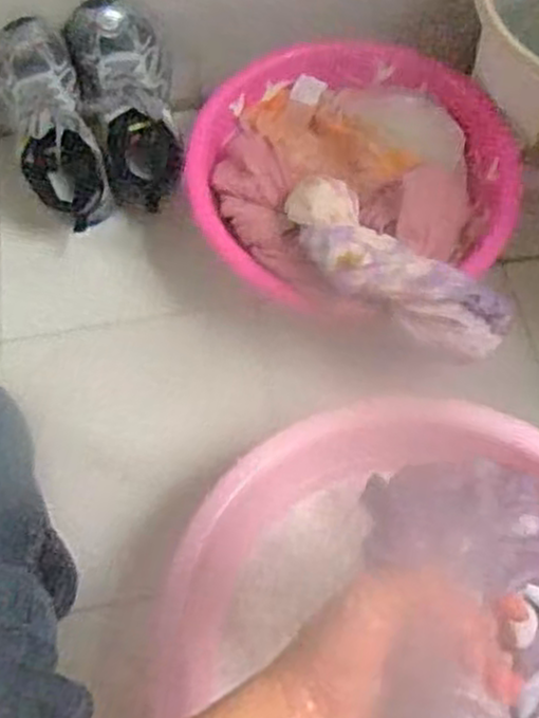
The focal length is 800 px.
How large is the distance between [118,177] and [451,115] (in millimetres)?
405

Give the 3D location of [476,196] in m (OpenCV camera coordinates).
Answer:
(0.240, -0.191, 0.922)

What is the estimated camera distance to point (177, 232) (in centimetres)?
96.7

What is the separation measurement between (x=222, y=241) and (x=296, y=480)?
10.30 inches

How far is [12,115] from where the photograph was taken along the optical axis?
87.9 centimetres

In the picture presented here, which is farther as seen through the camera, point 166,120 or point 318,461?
point 166,120

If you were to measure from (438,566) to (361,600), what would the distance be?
0.136 ft

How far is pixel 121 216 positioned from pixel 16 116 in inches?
6.59

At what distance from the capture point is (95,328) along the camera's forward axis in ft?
3.174

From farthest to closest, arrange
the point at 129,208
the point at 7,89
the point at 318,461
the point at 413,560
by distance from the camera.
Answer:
the point at 129,208 > the point at 7,89 > the point at 318,461 > the point at 413,560

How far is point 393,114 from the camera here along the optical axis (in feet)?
3.086

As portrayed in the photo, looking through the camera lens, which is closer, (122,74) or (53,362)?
(122,74)

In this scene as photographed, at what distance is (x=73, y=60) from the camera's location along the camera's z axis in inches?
35.08

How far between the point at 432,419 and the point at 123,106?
46.6 centimetres

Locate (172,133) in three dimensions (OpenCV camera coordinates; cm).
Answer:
(-11.4, -26.6, 91.6)

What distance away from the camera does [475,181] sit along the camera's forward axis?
927 mm

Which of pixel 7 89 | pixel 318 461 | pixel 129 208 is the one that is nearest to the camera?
pixel 318 461

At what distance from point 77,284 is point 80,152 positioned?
0.168 metres

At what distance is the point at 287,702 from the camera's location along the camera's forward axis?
16.00 inches

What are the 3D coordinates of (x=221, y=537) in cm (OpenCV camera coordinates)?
(-4.3, 15.2, 73.2)

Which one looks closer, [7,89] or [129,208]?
[7,89]

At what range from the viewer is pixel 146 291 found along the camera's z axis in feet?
3.223

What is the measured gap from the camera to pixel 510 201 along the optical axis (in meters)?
0.857
